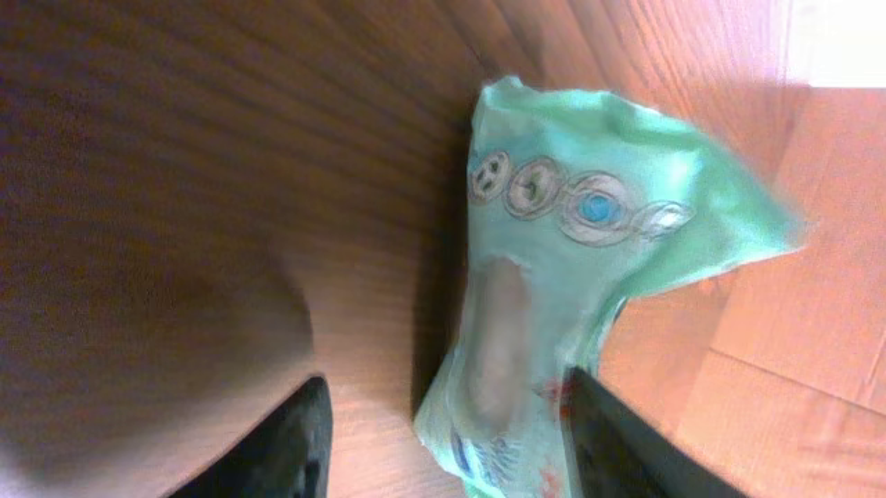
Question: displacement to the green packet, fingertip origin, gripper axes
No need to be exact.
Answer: 39 mm to the right, 38 mm up and 21 mm forward.

